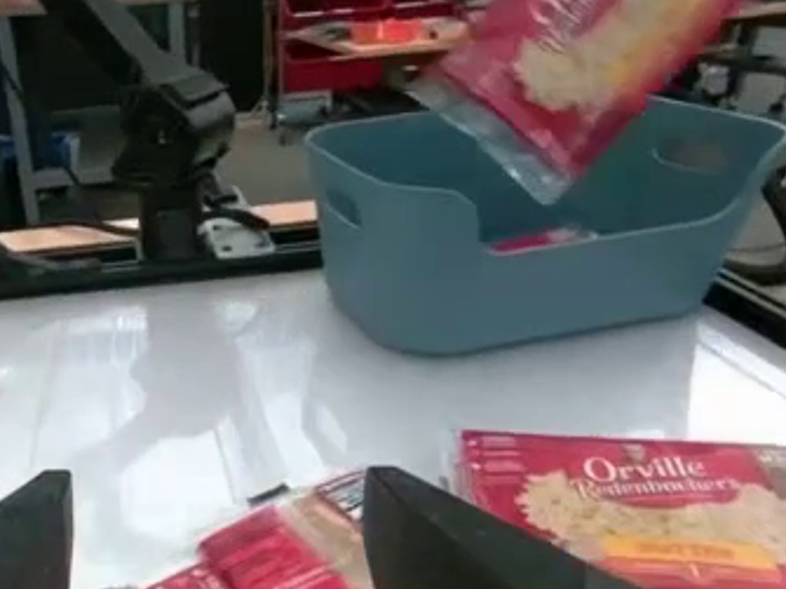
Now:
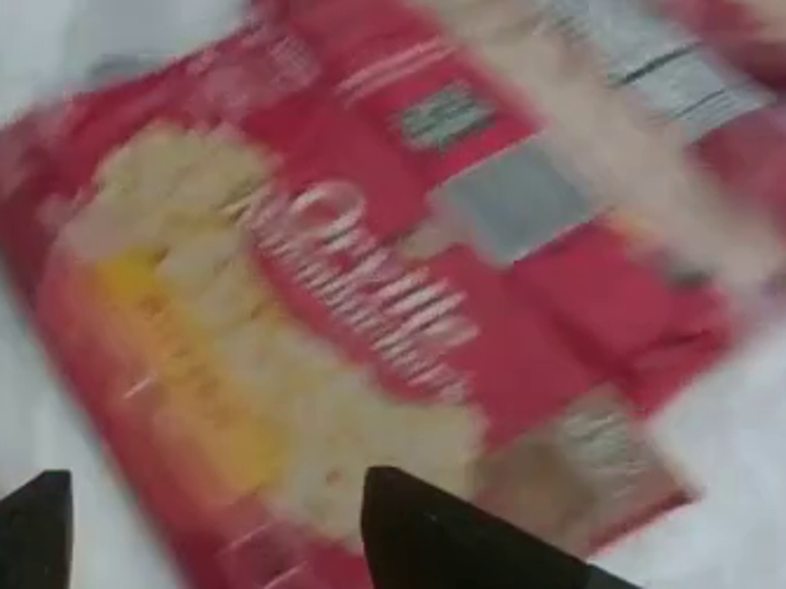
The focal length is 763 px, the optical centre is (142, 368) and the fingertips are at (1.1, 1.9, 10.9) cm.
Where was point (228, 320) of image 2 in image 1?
out of view
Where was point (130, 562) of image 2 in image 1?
out of view
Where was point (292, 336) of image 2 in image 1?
out of view
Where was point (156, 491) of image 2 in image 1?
out of view
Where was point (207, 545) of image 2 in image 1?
out of view
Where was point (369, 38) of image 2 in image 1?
[270, 571]
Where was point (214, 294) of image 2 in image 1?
out of view
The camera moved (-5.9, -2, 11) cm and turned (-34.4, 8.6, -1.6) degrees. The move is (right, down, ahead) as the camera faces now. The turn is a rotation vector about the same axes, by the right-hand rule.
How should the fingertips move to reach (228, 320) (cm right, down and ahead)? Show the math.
In image 1: out of view, so can't triangulate
Depth: about 16.9 cm
Right of the camera = (x - centre x) * depth / focal length = (228 - 142) * 16.9 / 763 = 1.9 cm
Down from the camera = (y - centre y) * depth / focal length = (320 - 368) * 16.9 / 763 = -1.1 cm
Offset = (right, down, depth) - fingertips = (1.9, -1.1, 16.9) - (1.1, 1.9, 10.9) = (0.8, -3.0, 6.0) cm
Would closing now pinch that exact spot? no
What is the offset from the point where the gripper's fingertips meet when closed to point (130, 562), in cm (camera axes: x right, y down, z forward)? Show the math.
In image 1: out of view, so can't triangulate
Depth: about 15.4 cm
Right of the camera = (x - centre x) * depth / focal length = (130 - 142) * 15.4 / 763 = -0.2 cm
Down from the camera = (y - centre y) * depth / focal length = (562 - 368) * 15.4 / 763 = 3.9 cm
Offset = (right, down, depth) - fingertips = (-0.2, 3.9, 15.4) - (1.1, 1.9, 10.9) = (-1.3, 2.0, 4.5) cm
Would closing now pinch that exact spot? no
